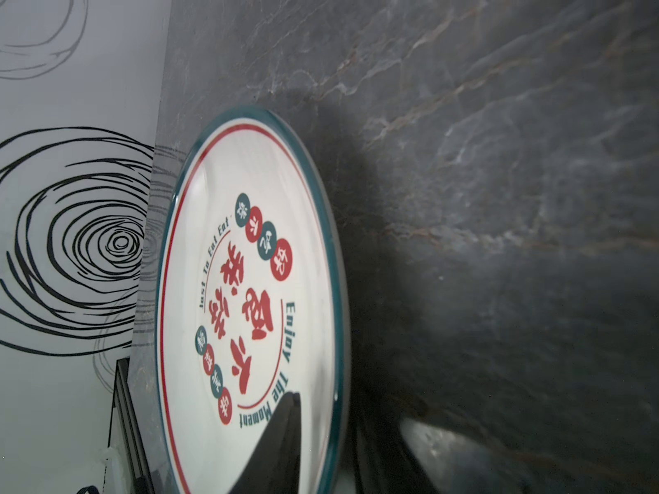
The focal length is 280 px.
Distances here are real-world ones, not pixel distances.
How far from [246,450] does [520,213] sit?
151 millimetres

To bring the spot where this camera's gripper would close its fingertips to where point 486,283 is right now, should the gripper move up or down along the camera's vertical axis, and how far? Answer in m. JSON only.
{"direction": "up", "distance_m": 0.041}

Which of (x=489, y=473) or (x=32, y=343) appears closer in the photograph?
(x=489, y=473)

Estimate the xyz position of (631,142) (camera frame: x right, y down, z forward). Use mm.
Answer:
(60, -19, 56)

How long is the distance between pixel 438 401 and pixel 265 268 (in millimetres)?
89

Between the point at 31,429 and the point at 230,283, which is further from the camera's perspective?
the point at 31,429

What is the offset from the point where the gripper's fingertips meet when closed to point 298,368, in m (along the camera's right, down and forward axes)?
(-0.010, -0.004, 0.017)

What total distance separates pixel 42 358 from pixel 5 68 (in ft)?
1.164

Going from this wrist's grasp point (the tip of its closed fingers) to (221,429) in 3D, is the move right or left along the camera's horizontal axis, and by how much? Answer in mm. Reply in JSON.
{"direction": "left", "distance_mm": 60}

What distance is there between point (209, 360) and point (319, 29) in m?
0.186

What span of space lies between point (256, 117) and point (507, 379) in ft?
0.403

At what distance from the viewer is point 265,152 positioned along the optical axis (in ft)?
0.410

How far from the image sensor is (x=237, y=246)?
0.155 m

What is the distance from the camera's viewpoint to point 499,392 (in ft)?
0.226

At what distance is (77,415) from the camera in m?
0.436

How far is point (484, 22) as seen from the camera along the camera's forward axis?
7.6 centimetres

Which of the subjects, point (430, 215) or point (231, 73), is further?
point (231, 73)

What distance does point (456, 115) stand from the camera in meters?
0.081

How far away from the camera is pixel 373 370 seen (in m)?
0.095

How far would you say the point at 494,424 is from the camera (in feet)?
0.226

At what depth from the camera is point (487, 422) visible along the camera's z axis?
0.070m

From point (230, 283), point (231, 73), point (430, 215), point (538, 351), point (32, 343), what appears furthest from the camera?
point (32, 343)

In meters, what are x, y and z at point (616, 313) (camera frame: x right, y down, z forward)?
(0.057, 0.012, 0.056)

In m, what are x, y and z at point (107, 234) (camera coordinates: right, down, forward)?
(-0.334, -0.018, 0.409)

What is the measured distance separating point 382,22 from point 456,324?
102 mm

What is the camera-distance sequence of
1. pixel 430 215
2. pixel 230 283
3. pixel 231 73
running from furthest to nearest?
1. pixel 231 73
2. pixel 230 283
3. pixel 430 215

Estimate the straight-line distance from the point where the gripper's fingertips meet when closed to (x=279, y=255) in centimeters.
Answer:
5.9
